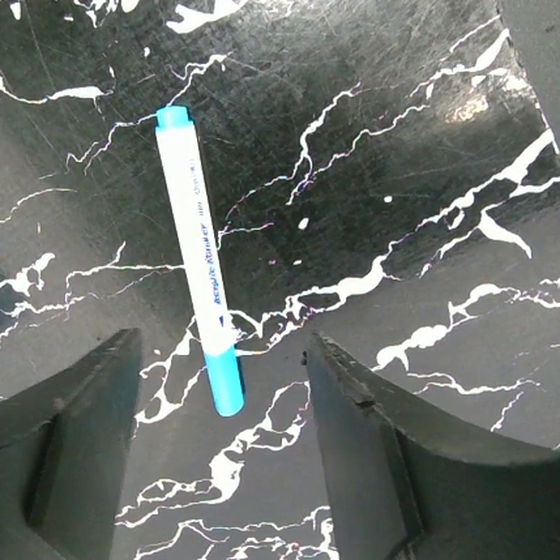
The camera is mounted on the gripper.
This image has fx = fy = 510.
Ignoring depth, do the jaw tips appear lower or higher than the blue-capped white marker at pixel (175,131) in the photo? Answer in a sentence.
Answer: The jaw tips are lower in the photo.
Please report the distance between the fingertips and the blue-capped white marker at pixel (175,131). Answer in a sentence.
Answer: The blue-capped white marker sits 0.073 meters from the gripper's fingertips.
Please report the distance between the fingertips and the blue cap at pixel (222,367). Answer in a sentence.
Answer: The blue cap at pixel (222,367) sits 0.058 meters from the gripper's fingertips.
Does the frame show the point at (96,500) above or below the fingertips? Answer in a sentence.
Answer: The point at (96,500) appears below the fingertips in the frame.
